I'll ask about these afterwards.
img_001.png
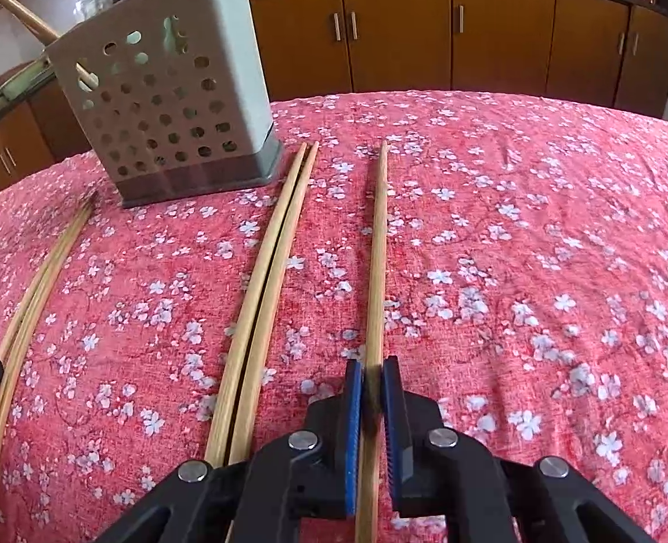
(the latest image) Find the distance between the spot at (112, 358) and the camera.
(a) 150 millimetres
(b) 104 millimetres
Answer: (a) 150 millimetres
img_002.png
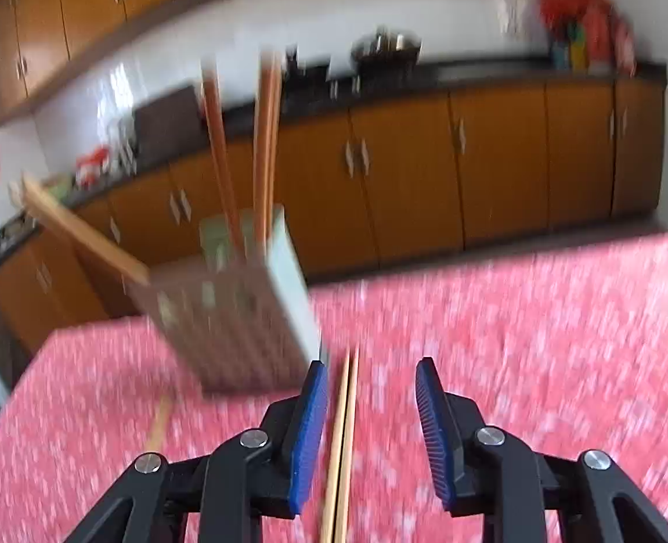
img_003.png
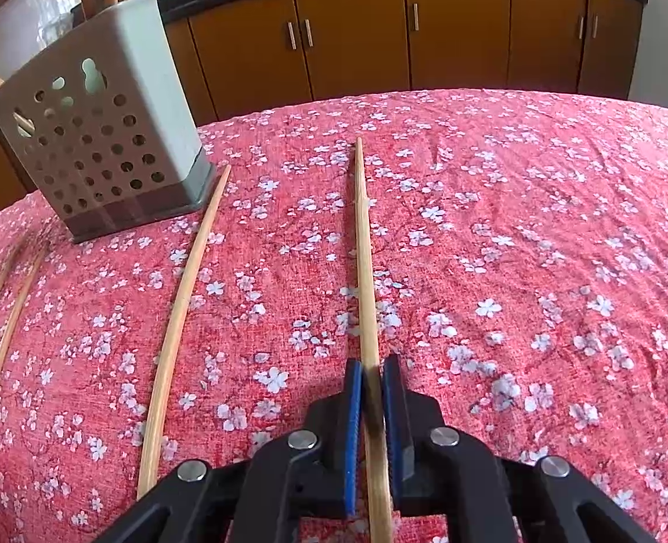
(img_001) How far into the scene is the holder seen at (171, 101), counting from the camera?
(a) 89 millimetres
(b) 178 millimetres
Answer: (b) 178 millimetres
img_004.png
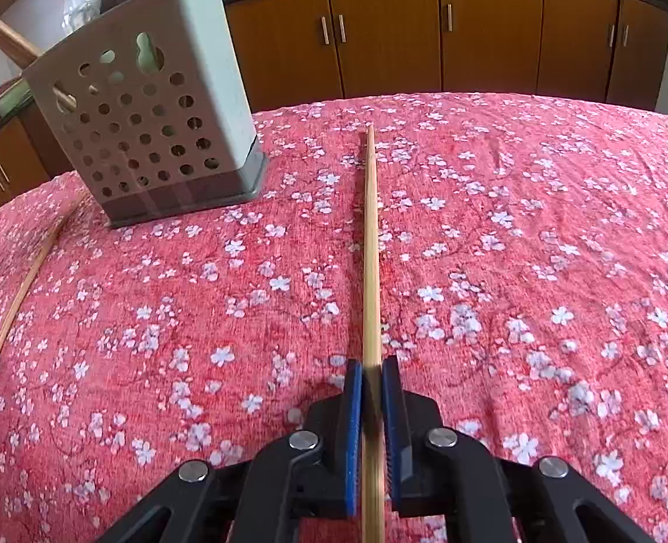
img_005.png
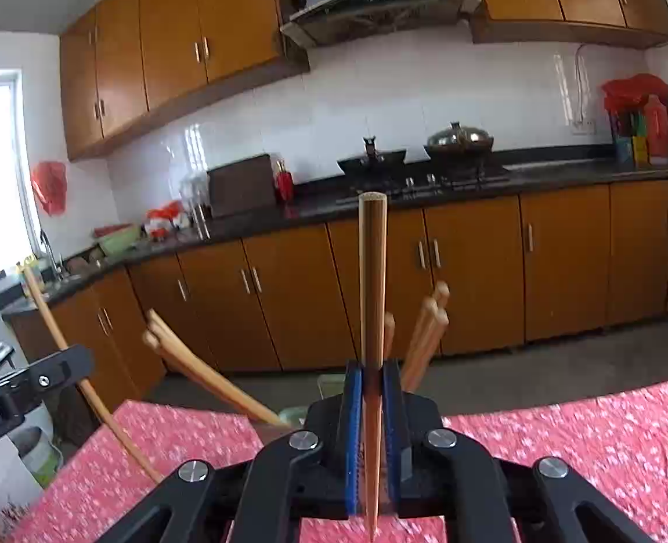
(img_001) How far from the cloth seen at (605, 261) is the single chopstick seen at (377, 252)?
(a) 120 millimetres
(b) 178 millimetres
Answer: (a) 120 millimetres
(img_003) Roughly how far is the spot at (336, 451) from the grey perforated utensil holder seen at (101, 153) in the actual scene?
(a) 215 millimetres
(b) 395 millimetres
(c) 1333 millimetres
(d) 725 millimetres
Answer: (a) 215 millimetres
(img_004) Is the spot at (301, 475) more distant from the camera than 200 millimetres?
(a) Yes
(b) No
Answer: (b) No
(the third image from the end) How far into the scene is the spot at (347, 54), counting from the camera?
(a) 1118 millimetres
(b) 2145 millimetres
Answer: (a) 1118 millimetres
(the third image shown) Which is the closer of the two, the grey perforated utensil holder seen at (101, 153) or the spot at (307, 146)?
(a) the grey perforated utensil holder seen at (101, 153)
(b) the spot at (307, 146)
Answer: (a) the grey perforated utensil holder seen at (101, 153)
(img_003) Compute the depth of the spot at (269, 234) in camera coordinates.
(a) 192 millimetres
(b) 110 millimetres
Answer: (a) 192 millimetres
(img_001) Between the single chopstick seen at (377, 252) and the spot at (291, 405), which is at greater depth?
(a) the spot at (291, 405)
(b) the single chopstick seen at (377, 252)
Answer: (b) the single chopstick seen at (377, 252)
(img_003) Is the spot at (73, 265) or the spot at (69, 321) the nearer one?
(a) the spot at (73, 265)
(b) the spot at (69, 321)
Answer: (b) the spot at (69, 321)
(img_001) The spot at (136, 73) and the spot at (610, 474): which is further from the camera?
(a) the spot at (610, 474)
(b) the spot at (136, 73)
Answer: (b) the spot at (136, 73)
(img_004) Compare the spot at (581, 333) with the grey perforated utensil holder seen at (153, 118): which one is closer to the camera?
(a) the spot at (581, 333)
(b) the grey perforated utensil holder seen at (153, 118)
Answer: (a) the spot at (581, 333)
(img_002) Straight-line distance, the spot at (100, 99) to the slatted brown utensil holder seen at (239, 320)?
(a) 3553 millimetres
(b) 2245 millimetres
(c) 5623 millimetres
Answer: (b) 2245 millimetres
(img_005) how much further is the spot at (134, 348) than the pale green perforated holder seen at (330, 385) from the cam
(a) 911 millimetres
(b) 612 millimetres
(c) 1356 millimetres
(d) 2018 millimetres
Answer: (c) 1356 millimetres
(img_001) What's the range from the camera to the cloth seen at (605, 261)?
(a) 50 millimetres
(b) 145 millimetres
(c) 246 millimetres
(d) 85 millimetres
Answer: (b) 145 millimetres
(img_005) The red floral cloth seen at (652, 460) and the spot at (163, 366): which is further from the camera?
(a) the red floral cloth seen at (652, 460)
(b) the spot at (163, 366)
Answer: (b) the spot at (163, 366)
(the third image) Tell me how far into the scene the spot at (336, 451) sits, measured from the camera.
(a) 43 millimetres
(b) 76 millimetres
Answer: (b) 76 millimetres
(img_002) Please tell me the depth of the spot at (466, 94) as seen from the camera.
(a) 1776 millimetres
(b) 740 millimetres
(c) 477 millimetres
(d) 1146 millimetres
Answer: (d) 1146 millimetres
